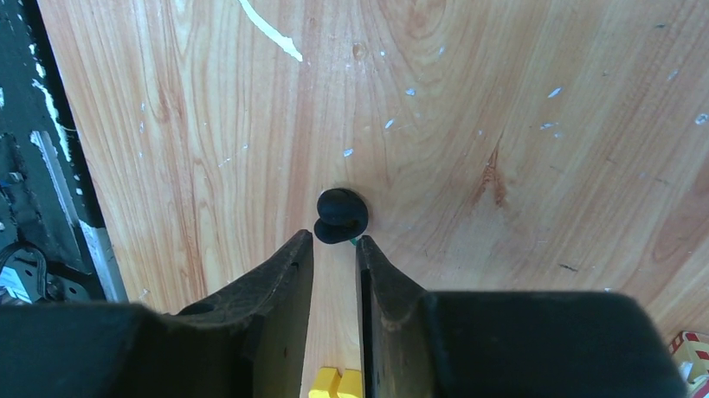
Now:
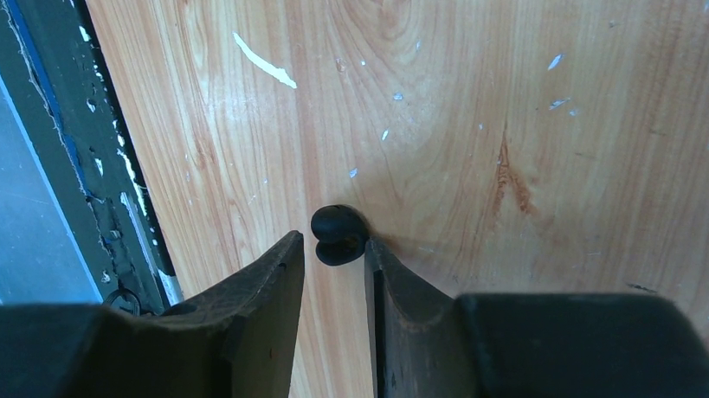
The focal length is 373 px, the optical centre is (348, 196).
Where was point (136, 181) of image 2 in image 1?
[59, 121]
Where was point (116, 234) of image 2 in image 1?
[17, 176]
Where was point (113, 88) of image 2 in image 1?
[37, 5]
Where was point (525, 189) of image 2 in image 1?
[503, 187]
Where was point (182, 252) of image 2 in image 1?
[119, 205]
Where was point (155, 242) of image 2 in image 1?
[79, 191]
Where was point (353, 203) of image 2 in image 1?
[343, 181]
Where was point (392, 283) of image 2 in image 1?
on the gripper
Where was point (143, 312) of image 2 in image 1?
[51, 264]
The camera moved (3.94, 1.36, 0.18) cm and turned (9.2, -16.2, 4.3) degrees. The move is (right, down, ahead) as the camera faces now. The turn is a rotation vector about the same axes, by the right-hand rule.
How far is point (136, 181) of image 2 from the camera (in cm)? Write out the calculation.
Match in image 1: (59, 121)
Lens distortion: small
With the camera's turn undone = (59, 121) rotated by (-9.2, 16.2, -4.3) degrees = (201, 203)
Disparity in x = 201 - 136 = 65 px
Pixels from centre = 201 - 348 = -147 px
Depth = (focal length · move right - pixels from centre · move ahead) / disparity = (373 · 3.94 - (-147) · 0.18) / 65 = (1469.62 - (-26.46)) / 65 = 1496.08 / 65 = 23.0 cm
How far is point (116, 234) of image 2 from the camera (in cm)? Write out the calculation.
Match in image 1: (17, 176)
Lens distortion: small
With the camera's turn undone = (17, 176) rotated by (-9.2, 16.2, -4.3) degrees = (171, 252)
Disparity in x = 171 - 116 = 55 px
Pixels from centre = 171 - 348 = -177 px
Depth = (focal length · move right - pixels from centre · move ahead) / disparity = (373 · 3.94 - (-177) · 0.18) / 55 = (1469.62 - (-31.86)) / 55 = 1501.48 / 55 = 27.3 cm
